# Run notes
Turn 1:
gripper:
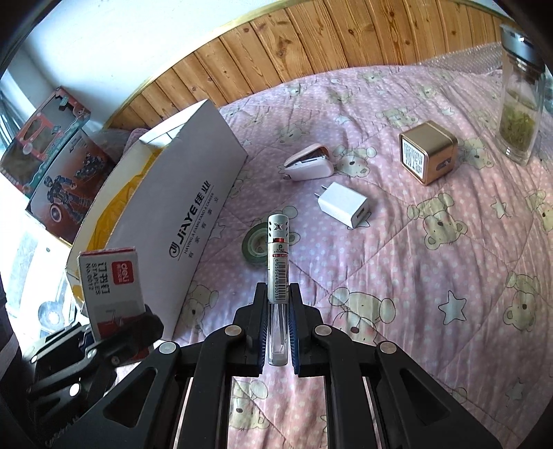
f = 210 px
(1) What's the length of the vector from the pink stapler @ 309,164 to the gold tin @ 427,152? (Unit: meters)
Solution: 0.133
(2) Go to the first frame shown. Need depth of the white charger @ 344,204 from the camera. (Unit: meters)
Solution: 0.191
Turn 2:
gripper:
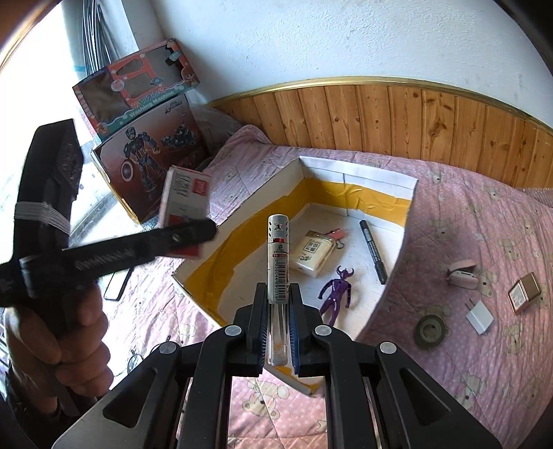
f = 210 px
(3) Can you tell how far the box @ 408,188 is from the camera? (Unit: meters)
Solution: 0.270
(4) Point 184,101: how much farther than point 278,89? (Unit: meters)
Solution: 0.107
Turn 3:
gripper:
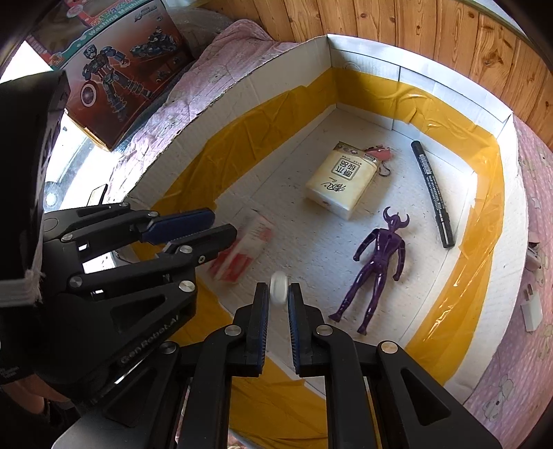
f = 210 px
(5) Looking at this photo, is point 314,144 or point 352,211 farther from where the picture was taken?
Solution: point 314,144
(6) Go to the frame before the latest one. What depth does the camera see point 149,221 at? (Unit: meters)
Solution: 0.647
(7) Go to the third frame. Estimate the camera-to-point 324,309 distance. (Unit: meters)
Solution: 0.180
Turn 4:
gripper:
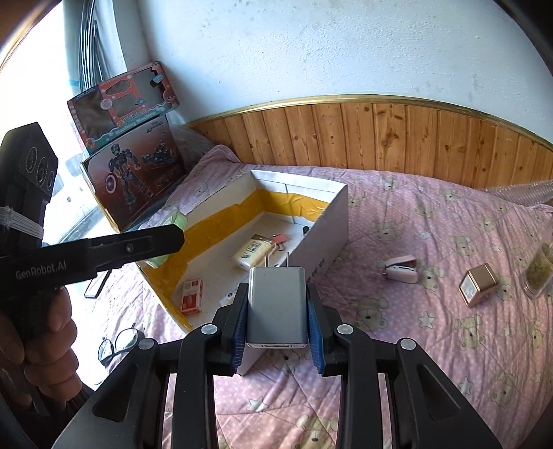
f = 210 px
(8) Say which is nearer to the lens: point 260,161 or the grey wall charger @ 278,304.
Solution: grey wall charger @ 278,304
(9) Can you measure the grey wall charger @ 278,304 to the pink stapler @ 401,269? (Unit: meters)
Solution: 0.277
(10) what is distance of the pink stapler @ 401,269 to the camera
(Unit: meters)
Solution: 0.294
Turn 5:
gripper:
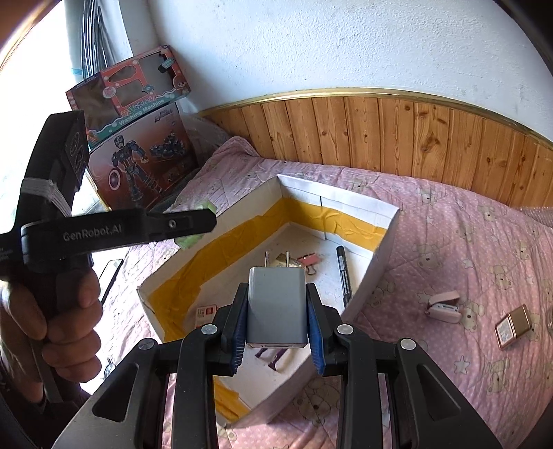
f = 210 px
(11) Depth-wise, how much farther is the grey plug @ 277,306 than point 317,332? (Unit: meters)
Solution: 0.021
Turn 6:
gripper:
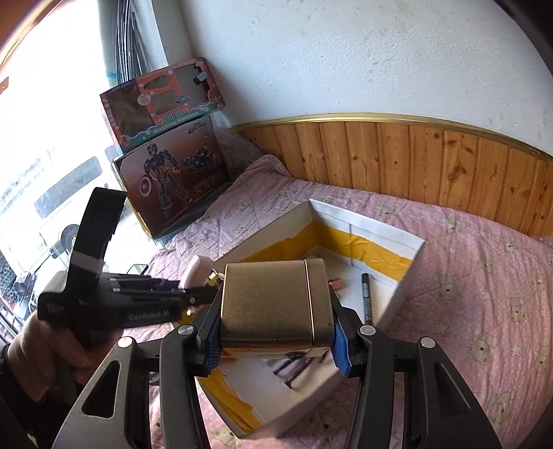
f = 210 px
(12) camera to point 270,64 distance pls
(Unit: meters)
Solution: 0.529
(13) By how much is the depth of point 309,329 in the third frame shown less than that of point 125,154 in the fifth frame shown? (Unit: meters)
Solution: 0.486
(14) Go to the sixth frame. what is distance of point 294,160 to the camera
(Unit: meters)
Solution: 0.724
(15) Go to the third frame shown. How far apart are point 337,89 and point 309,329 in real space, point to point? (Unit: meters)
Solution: 0.283
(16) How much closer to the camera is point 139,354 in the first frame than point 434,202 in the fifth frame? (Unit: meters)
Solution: 0.299
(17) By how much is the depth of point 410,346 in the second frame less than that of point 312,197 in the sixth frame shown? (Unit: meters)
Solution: 0.424
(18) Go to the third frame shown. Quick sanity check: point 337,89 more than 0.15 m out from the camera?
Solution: yes
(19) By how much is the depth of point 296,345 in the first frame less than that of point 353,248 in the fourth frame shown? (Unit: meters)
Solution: 0.297
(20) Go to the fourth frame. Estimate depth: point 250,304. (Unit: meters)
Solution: 0.103
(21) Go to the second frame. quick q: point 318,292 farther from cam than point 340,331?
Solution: yes
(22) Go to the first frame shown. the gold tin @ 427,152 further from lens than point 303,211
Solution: no
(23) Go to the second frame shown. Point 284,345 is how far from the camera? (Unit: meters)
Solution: 0.098
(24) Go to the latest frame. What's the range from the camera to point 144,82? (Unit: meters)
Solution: 0.539
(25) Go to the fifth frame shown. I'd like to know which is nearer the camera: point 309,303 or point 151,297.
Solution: point 309,303
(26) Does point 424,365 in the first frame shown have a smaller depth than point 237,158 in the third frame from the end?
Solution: yes
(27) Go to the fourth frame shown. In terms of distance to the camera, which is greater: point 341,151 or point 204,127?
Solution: point 204,127
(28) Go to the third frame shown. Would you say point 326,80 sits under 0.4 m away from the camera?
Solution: yes
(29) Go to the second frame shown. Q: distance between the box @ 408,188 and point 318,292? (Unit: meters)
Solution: 0.211
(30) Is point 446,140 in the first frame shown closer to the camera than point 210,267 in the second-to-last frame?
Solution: yes
